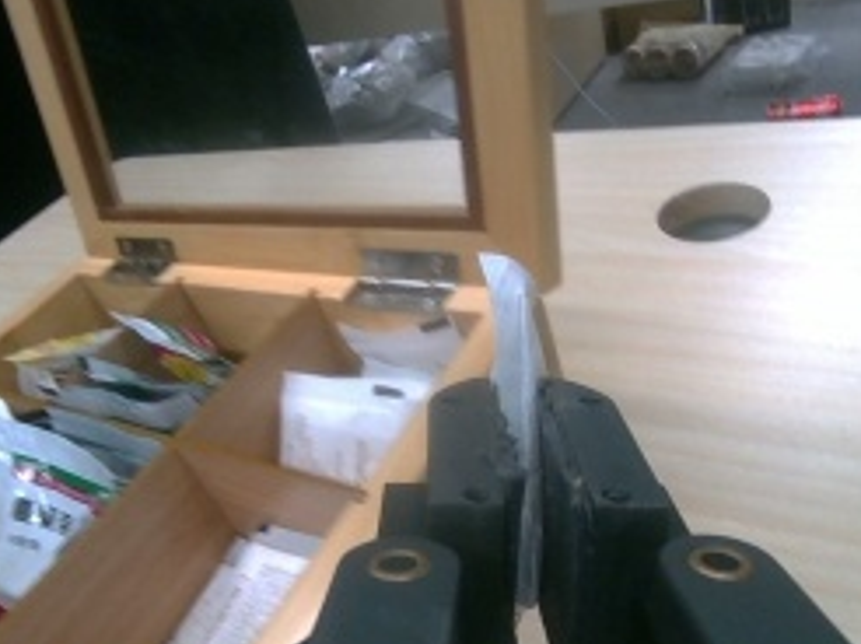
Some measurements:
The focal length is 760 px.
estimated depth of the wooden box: 26.4 cm.
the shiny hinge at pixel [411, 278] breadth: 1.8 cm.
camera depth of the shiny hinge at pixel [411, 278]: 24.0 cm.
